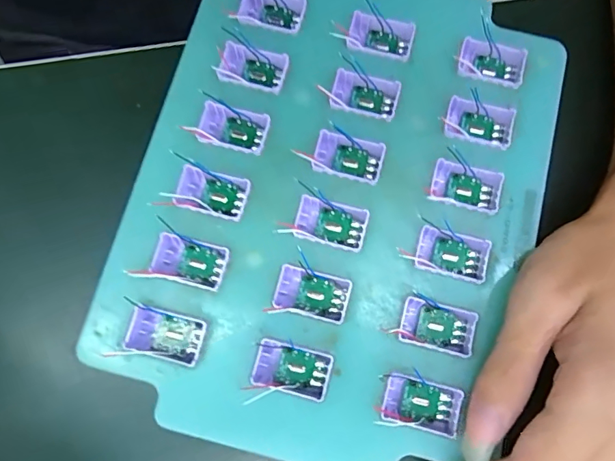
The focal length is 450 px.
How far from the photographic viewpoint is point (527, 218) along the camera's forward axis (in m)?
0.197

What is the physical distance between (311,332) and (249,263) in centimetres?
4.0

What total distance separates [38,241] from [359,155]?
0.264 m

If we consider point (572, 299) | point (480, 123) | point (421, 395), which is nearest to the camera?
point (572, 299)

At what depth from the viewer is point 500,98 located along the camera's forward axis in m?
0.208

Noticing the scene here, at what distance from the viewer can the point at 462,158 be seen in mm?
198

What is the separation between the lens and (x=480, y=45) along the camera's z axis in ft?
0.698

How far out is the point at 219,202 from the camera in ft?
0.699

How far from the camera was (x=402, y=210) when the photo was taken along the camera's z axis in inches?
7.91

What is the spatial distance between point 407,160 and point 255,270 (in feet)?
0.280

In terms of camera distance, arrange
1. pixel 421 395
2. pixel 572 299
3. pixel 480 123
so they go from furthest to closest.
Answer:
pixel 480 123
pixel 421 395
pixel 572 299

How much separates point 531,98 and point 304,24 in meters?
0.115

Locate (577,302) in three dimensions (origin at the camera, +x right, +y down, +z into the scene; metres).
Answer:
(0.100, 0.027, 0.163)

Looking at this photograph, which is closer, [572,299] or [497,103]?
[572,299]

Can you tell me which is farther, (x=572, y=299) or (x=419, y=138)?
(x=419, y=138)

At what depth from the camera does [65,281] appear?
35.3cm

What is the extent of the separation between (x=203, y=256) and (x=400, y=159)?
10.0cm

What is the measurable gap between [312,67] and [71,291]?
0.260m

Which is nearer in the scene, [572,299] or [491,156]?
[572,299]

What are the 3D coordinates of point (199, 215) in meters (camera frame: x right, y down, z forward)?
(-0.048, -0.007, 0.204)

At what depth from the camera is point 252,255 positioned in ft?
0.653

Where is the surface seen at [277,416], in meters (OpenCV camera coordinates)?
(-0.012, 0.075, 0.187)

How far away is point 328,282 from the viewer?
0.203 metres
